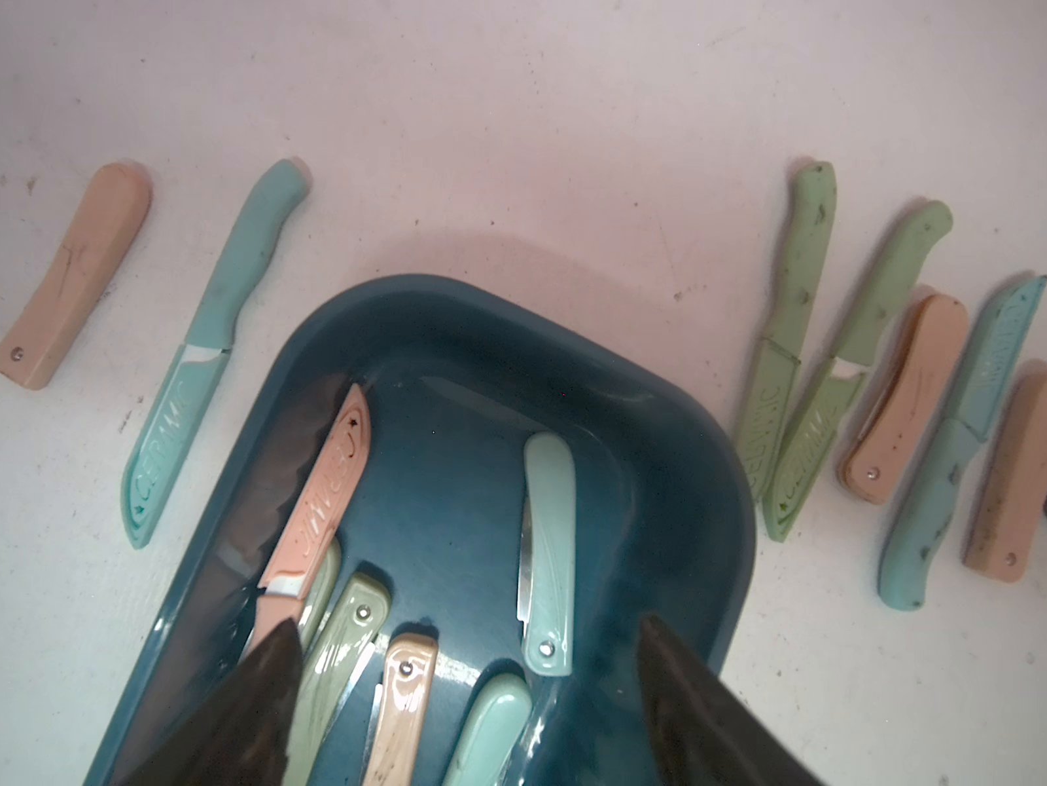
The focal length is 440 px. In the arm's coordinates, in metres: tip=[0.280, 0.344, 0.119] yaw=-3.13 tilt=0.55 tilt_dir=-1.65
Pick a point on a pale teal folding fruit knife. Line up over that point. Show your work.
Pale teal folding fruit knife: at (989, 358)
Where the gripper would land: (467, 535)
Error right in the picture ≈ 0.258 m
Error up in the picture ≈ 0.080 m
Picture right, in the arm's axes = (cos(yaw), sin(yaw)) = (cos(-3.13), sin(-3.13)) = (-1.000, -0.012)
Picture up, in the arm's axes = (-sin(yaw), cos(yaw)) = (0.012, -1.000)
Move = error right × picture right + error up × picture up = 0.258 × (-1.000, -0.012) + 0.080 × (0.012, -1.000) = (-0.257, -0.083) m
Goal = tip + move = (0.280, 0.344) + (-0.257, -0.083) = (0.023, 0.261) m
Length of the move = √((-0.257)² + (-0.083)²) = 0.270 m
Already lined up (within 0.02 m)? 0.270 ≥ 0.02, so no
